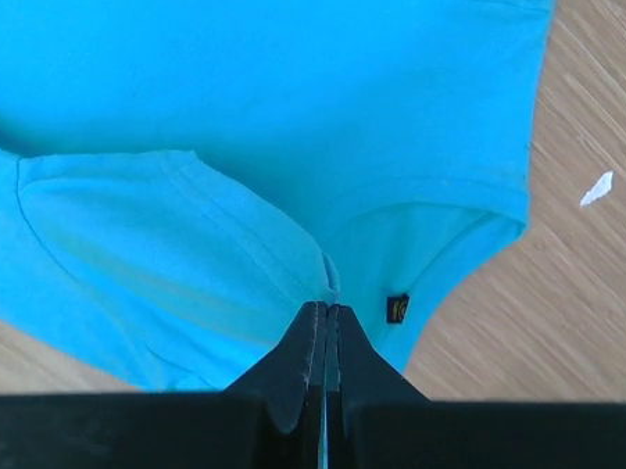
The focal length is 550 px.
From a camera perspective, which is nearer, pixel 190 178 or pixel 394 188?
pixel 190 178

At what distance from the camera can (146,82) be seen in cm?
30.1

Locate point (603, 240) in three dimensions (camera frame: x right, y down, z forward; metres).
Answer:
(0.187, 0.004, 0.341)

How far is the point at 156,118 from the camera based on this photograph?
303 mm

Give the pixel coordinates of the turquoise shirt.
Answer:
[238,58]

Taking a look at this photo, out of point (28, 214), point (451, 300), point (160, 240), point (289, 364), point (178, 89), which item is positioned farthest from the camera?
point (451, 300)

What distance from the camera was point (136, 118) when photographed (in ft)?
0.991

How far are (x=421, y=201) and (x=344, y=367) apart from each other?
23.3 cm

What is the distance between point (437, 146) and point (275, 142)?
95mm

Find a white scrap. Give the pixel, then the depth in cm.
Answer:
[597,188], 33.8 cm

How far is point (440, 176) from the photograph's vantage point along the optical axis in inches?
12.57

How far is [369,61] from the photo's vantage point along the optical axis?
1.028ft

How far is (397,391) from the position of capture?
0.086m

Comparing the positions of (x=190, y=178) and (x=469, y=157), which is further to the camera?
(x=469, y=157)

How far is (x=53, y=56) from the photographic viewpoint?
0.296m

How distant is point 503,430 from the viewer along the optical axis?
33 mm

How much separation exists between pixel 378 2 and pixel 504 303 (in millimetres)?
196

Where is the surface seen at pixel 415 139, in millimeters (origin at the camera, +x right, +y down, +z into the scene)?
(61, -56, 319)

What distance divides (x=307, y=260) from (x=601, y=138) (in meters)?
0.232
